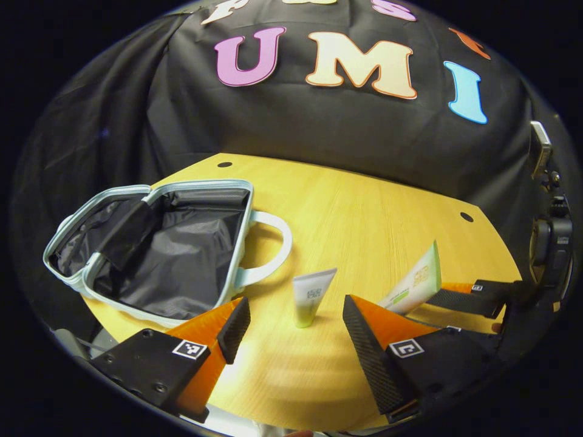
> Looking from the camera, how much further away is the spot at pixel (x=240, y=87) than the spot at pixel (x=320, y=292)?
366 millimetres
> Looking from the camera, how much further away is the wooden table at (x=369, y=212) than the small white-and-green tube at (x=311, y=296)?
262 millimetres
> Looking from the camera, how much further away is the spot at pixel (x=187, y=155) than the spot at pixel (x=367, y=172)?
211 millimetres
> Looking from the camera, how much further away is the spot at pixel (x=339, y=134) than the spot at pixel (x=231, y=224)?
208 millimetres
